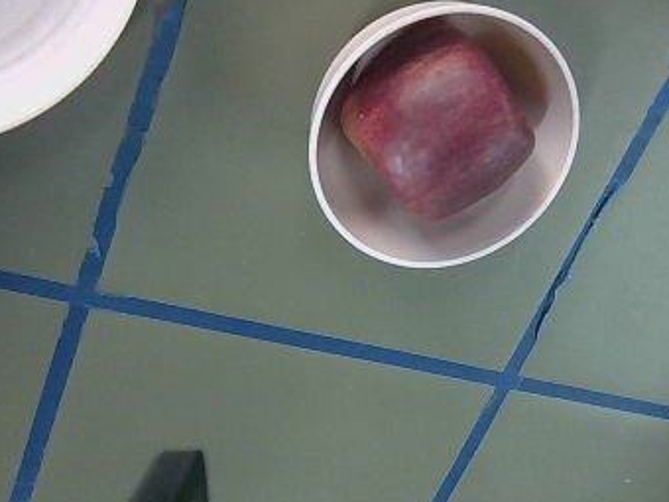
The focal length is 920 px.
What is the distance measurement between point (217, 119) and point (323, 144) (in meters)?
0.058

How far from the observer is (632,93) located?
45.0cm

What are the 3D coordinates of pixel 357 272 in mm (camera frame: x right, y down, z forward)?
(12, 11, 475)

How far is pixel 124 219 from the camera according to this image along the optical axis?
1.429 feet

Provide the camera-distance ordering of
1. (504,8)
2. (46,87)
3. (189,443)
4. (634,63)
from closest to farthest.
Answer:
(46,87) < (504,8) < (634,63) < (189,443)

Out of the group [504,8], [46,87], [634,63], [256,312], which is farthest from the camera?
[256,312]

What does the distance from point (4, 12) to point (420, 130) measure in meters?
0.170

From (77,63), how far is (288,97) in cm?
9.4

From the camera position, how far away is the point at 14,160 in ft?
1.350

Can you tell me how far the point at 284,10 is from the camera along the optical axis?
39.7 centimetres

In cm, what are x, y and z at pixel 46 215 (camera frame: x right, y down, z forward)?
(-12.9, -1.6, 42.8)

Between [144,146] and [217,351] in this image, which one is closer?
[144,146]

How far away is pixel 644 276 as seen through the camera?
51.3cm

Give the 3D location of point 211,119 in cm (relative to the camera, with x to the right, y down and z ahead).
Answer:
(-5.4, -5.9, 41.7)

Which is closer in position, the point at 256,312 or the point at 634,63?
the point at 634,63

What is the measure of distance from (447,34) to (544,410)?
0.271 meters

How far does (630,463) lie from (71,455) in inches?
13.72

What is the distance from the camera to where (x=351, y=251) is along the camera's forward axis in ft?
1.536

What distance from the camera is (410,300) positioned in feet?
1.611

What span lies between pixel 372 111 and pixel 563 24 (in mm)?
118

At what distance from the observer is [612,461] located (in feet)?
1.939

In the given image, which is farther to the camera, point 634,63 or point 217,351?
point 217,351

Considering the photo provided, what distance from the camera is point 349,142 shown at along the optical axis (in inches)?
15.63
